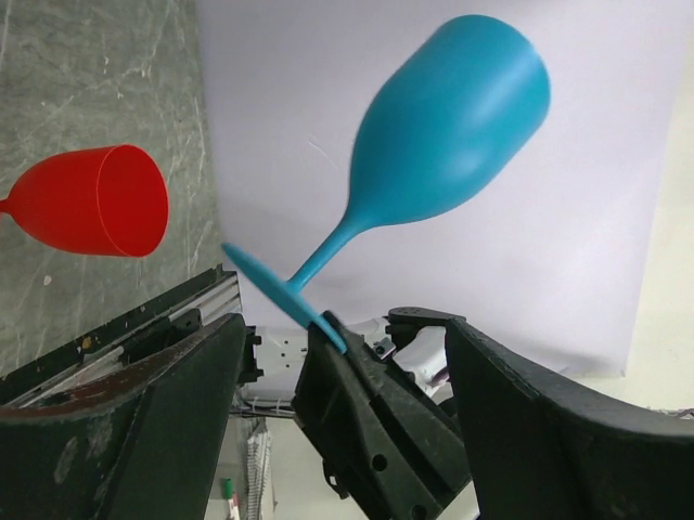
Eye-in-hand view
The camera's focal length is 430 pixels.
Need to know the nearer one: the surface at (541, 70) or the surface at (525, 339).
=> the surface at (541, 70)
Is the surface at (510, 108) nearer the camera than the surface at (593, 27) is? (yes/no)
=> yes
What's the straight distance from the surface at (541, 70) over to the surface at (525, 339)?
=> 816 millimetres
